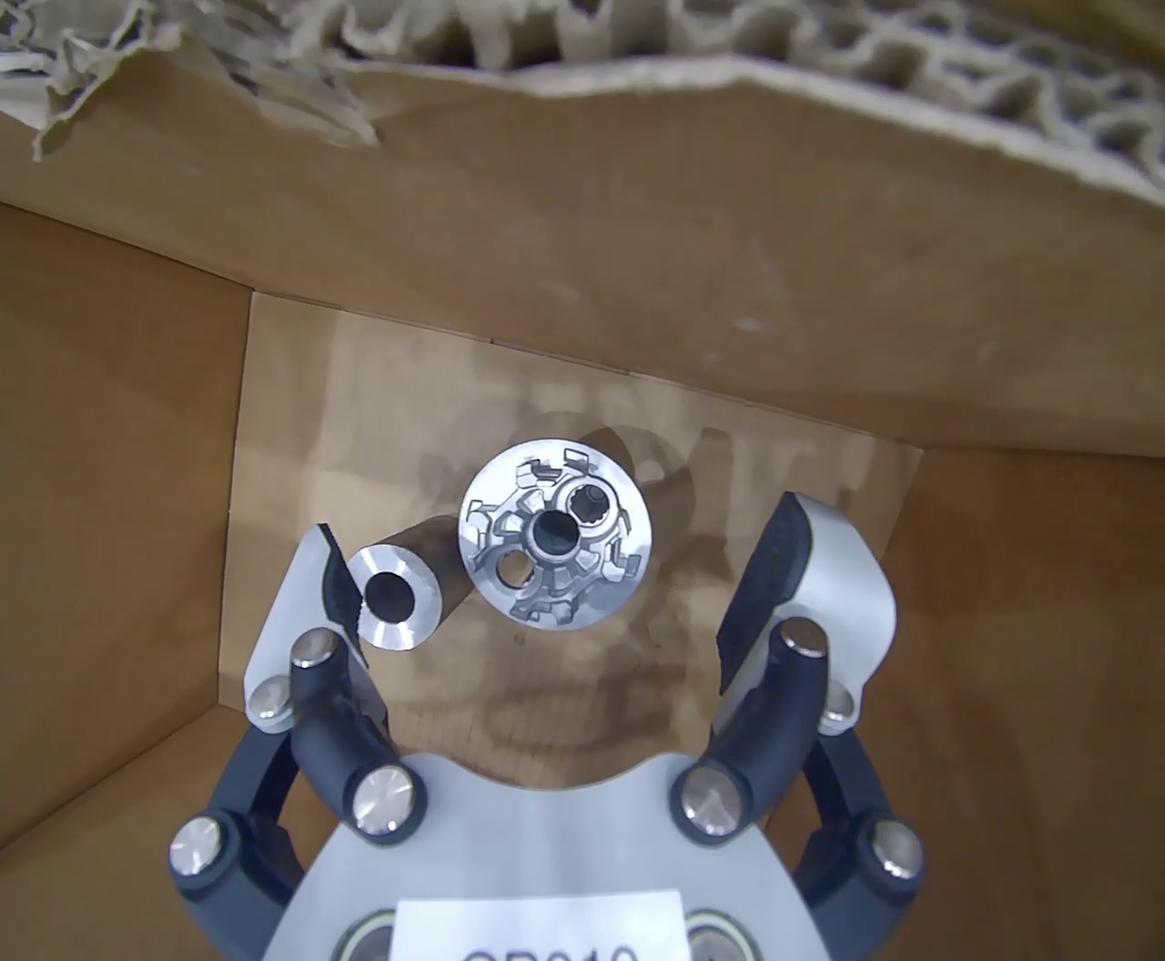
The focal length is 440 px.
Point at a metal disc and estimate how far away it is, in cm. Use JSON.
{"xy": [511, 545], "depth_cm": 12.6}
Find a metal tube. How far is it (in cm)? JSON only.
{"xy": [396, 597], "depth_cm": 14.9}
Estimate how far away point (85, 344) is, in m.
0.133
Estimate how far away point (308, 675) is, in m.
0.073
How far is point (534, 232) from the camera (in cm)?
6.1
